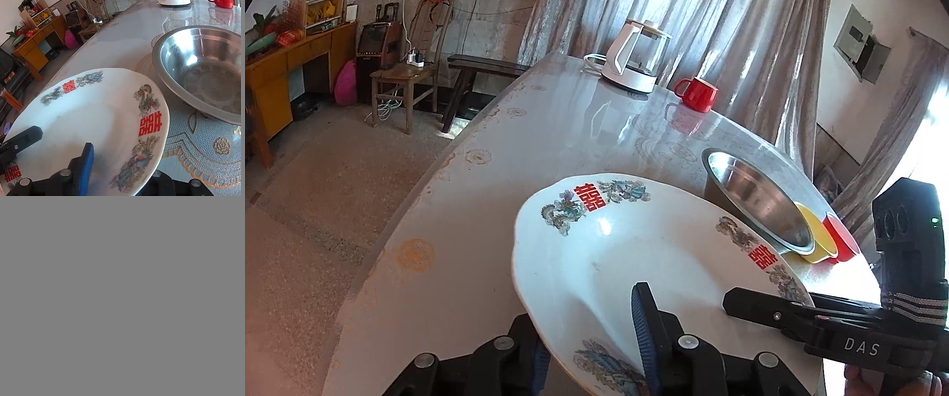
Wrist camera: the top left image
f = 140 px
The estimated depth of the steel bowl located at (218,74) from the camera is 0.176 meters.
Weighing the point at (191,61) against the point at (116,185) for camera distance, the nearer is the point at (116,185).
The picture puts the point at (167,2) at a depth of 0.408 meters.
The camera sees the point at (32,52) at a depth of 2.013 meters.
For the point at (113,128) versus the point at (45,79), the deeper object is the point at (45,79).
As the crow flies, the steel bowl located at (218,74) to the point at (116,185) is 0.210 meters.
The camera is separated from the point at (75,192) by 0.062 meters.
